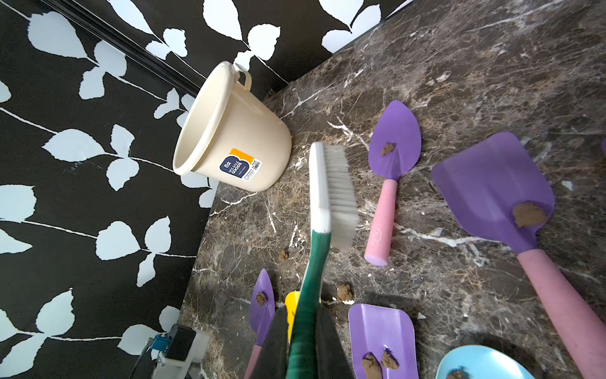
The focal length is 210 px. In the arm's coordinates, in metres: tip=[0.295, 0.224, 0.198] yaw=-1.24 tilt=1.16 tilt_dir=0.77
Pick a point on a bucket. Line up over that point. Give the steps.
Bucket: pixel (234, 142)
Going straight down, the gripper lands at: (301, 315)
Error right in the picture ~ -0.202 m
Error up in the picture ~ 0.251 m
Picture right, in the arm's axes = (cos(yaw), sin(yaw)) = (cos(-1.24), sin(-1.24)) = (0.325, -0.946)
Picture up, in the arm's axes = (-sin(yaw), cos(yaw)) = (0.946, 0.325)
Move = error right * picture right + error up * picture up = -0.202 * (0.325, -0.946) + 0.251 * (0.946, 0.325) = (0.172, 0.273) m
New position = tip + move = (0.295, 0.224) + (0.172, 0.273) = (0.467, 0.497) m
Length of the move = sqrt(0.172**2 + 0.273**2) = 0.323 m
Already lined up (within 0.02 m)? 0.323 >= 0.02, so no
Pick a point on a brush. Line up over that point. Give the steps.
Brush: pixel (333, 206)
Going straight down, the gripper lands at: (301, 315)
Error right in the picture ~ 0.009 m
Error up in the picture ~ 0.055 m
Picture right, in the arm's axes = (cos(yaw), sin(yaw)) = (cos(-1.24), sin(-1.24)) = (0.325, -0.946)
Picture up, in the arm's axes = (-sin(yaw), cos(yaw)) = (0.946, 0.325)
Move = error right * picture right + error up * picture up = 0.009 * (0.325, -0.946) + 0.055 * (0.946, 0.325) = (0.055, 0.009) m
New position = tip + move = (0.295, 0.224) + (0.055, 0.009) = (0.350, 0.233) m
Length of the move = sqrt(0.055**2 + 0.009**2) = 0.056 m
Already lined up (within 0.02 m)? 0.056 >= 0.02, so no
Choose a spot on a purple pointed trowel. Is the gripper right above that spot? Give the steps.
Purple pointed trowel: pixel (394, 150)
Going straight down, the gripper lands at: (301, 315)
Error right in the picture ~ 0.008 m
Error up in the picture ~ 0.191 m
Picture right, in the arm's axes = (cos(yaw), sin(yaw)) = (cos(-1.24), sin(-1.24)) = (0.325, -0.946)
Picture up, in the arm's axes = (-sin(yaw), cos(yaw)) = (0.946, 0.325)
Move = error right * picture right + error up * picture up = 0.008 * (0.325, -0.946) + 0.191 * (0.946, 0.325) = (0.183, 0.055) m
New position = tip + move = (0.295, 0.224) + (0.183, 0.055) = (0.478, 0.279) m
Length of the move = sqrt(0.183**2 + 0.055**2) = 0.191 m
Lined up (within 0.02 m)? 0.191 >= 0.02, so no
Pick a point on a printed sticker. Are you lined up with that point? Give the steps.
Printed sticker: pixel (238, 165)
Going straight down, the gripper lands at: (301, 315)
Error right in the picture ~ -0.232 m
Error up in the picture ~ 0.237 m
Picture right, in the arm's axes = (cos(yaw), sin(yaw)) = (cos(-1.24), sin(-1.24)) = (0.325, -0.946)
Picture up, in the arm's axes = (-sin(yaw), cos(yaw)) = (0.946, 0.325)
Move = error right * picture right + error up * picture up = -0.232 * (0.325, -0.946) + 0.237 * (0.946, 0.325) = (0.149, 0.296) m
New position = tip + move = (0.295, 0.224) + (0.149, 0.296) = (0.444, 0.520) m
Length of the move = sqrt(0.149**2 + 0.296**2) = 0.331 m
Lined up (within 0.02 m)? 0.331 >= 0.02, so no
